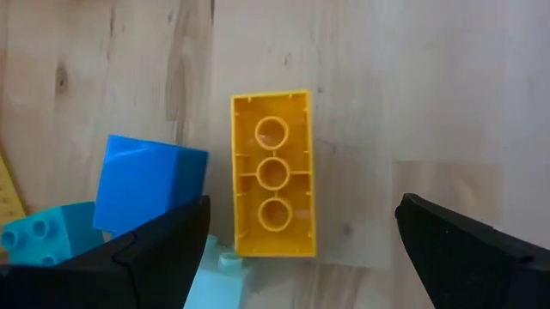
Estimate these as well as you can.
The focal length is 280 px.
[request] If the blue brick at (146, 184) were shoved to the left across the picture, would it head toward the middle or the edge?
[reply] The edge.
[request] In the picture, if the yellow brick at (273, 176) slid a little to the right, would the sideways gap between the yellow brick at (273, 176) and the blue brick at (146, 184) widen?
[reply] Yes.
